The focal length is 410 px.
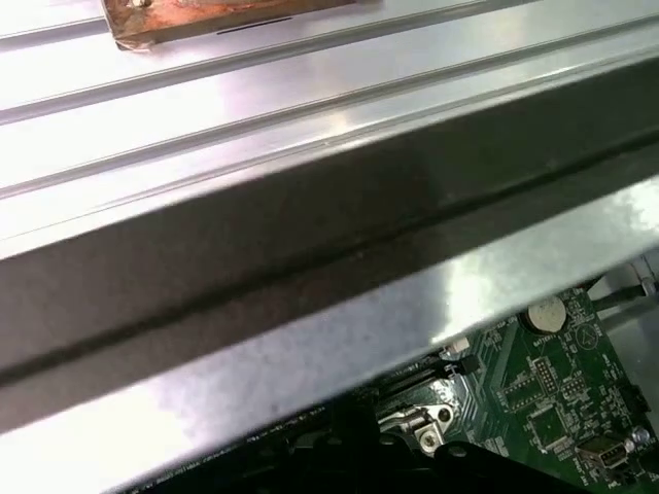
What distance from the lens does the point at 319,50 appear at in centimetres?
23.5

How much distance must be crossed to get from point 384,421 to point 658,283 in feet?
0.592

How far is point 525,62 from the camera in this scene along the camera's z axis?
0.248 meters

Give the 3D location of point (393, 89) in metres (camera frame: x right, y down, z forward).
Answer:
(0.037, -0.093, 0.232)

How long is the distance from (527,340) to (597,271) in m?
0.179

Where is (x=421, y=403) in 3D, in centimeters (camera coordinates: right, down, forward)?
(4.2, 6.8, 18.1)

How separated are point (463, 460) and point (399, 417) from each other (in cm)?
10.6

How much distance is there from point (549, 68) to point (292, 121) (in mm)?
167

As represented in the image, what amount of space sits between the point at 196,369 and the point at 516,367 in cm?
19.6

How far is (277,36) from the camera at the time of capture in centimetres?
23.2

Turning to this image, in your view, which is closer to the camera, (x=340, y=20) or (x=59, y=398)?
(x=59, y=398)

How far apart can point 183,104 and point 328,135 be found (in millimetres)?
78

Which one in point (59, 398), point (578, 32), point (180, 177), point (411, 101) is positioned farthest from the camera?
point (578, 32)

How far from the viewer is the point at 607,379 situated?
0.200 m

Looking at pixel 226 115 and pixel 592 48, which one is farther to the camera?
pixel 592 48

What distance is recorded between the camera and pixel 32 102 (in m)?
0.199

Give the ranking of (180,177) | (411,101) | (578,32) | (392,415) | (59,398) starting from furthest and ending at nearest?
(578,32)
(411,101)
(180,177)
(392,415)
(59,398)

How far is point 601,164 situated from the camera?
0.134ft

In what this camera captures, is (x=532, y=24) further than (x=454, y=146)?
Yes

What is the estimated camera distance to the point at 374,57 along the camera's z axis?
0.236 metres

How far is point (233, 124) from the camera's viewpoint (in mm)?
214

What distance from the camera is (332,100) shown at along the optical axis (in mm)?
226

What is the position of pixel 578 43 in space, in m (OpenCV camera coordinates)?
(0.158, -0.132, 0.255)
